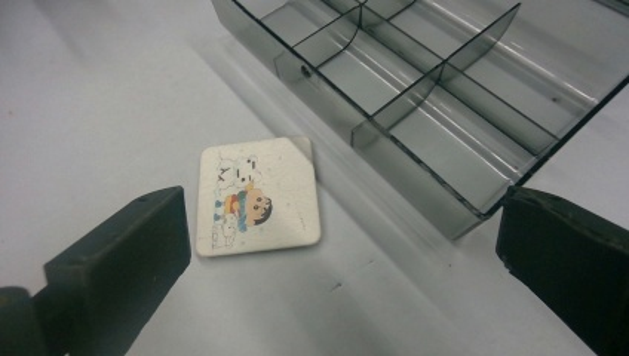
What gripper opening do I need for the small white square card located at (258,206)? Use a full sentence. A grasp on the small white square card located at (258,206) requires a jaw opening of about 0.06 m.
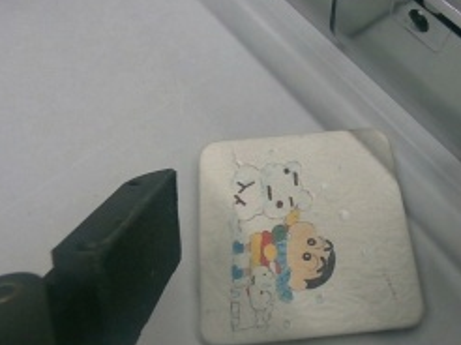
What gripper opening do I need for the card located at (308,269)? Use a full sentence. A grasp on the card located at (308,269) requires a jaw opening of about 0.06 m.
